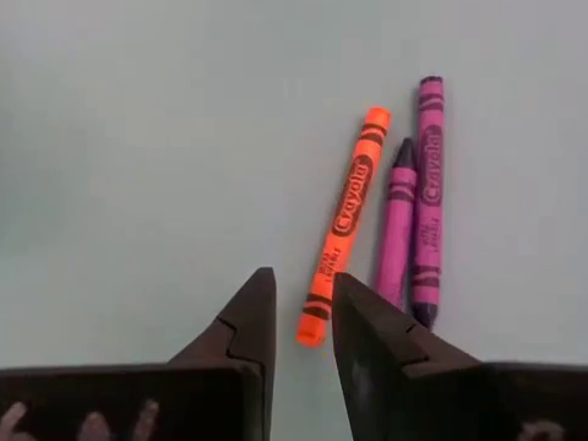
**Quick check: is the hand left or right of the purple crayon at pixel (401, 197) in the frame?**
left

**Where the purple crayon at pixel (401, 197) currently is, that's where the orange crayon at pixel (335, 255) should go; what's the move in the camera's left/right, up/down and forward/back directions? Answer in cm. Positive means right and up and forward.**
(+2.1, +1.8, +0.4)

